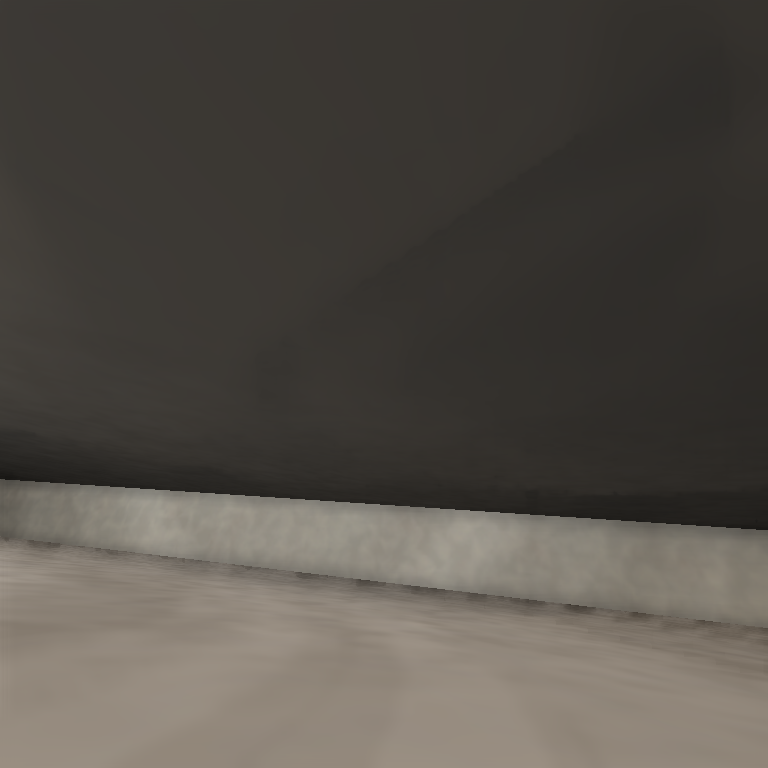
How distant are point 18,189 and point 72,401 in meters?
0.437

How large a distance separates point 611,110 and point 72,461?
4.193ft

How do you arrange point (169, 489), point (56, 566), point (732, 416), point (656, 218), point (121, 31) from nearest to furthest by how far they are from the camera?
1. point (121, 31)
2. point (656, 218)
3. point (732, 416)
4. point (56, 566)
5. point (169, 489)

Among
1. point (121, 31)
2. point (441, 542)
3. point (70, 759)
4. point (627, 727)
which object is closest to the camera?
point (70, 759)

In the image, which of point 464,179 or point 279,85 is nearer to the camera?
point 279,85

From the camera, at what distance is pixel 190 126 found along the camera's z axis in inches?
7.08

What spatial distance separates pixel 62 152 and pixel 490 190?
202mm

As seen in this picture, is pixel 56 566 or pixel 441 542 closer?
pixel 56 566

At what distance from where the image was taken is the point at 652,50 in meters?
0.138

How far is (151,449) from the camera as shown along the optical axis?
817 mm

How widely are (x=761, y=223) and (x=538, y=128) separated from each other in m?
0.122

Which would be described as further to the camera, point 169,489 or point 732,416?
point 169,489

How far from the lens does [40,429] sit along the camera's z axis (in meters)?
0.753

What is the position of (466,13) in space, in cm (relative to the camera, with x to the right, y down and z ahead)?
(2.6, -11.8, 13.4)

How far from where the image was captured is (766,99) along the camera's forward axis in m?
0.148

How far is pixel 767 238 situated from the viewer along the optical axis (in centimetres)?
20.4

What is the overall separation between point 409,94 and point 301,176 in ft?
0.207

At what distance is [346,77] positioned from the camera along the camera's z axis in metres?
0.155

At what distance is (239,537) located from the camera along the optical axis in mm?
1281

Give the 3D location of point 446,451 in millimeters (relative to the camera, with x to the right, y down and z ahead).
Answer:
(91, 99, 616)

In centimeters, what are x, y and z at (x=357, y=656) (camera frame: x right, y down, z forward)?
(-1.1, 11.8, 18.3)

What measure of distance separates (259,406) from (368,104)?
0.402 m

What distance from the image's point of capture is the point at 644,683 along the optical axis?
19.2 cm
